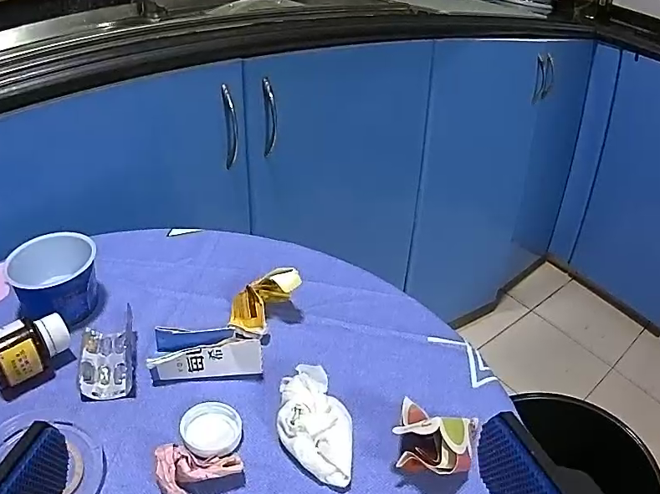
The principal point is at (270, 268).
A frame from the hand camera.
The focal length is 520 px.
Compute the position of the white lid relative to the camera in inches. Axis convention: x right, y down, z forward.
=> (-1.6, 4.1, 13.1)
how far is the balled white tissue from the camera along each axis (x right, y down, z forward)? give three numbers in inches.
=> (1.1, 4.0, 12.2)
